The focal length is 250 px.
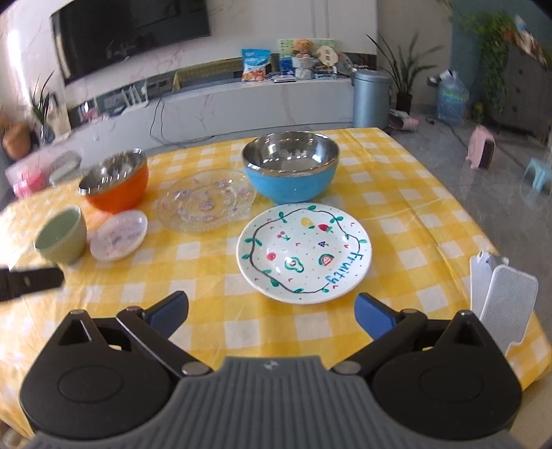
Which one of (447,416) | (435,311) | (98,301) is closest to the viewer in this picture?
(447,416)

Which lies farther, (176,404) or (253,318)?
(253,318)

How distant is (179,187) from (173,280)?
0.194 metres

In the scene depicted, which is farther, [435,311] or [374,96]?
[374,96]

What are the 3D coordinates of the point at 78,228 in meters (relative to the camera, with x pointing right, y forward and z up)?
(-0.267, 0.285, 0.005)

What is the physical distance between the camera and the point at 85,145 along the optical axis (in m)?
1.480

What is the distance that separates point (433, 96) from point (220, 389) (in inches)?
99.28

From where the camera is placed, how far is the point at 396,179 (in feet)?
1.241

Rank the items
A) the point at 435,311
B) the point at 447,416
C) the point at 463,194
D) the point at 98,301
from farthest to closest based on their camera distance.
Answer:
the point at 463,194
the point at 98,301
the point at 435,311
the point at 447,416

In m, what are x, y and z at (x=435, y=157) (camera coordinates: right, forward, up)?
(0.954, 1.248, 0.439)

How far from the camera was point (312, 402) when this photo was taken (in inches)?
1.74

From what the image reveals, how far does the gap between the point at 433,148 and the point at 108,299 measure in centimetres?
171.9

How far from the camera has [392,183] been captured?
36.9cm

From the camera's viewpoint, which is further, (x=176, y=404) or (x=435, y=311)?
(x=435, y=311)

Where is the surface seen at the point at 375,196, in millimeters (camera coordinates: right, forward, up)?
(148, 347, 51)

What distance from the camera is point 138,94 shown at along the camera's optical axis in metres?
1.493

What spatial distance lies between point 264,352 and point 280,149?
26.8cm

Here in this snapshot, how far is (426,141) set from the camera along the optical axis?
1.399 metres

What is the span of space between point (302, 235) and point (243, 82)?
5.313 feet

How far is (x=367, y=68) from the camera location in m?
1.521

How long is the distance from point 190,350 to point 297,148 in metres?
0.290

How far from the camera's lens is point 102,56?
1.196m

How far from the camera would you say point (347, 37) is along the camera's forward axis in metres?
1.404
